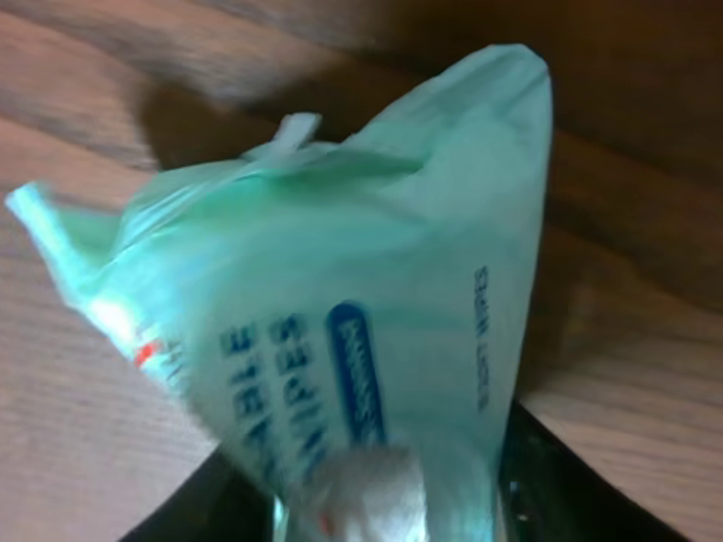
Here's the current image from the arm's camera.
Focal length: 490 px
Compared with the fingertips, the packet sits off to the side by 0.8 centimeters left.
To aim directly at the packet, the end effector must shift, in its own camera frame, up.
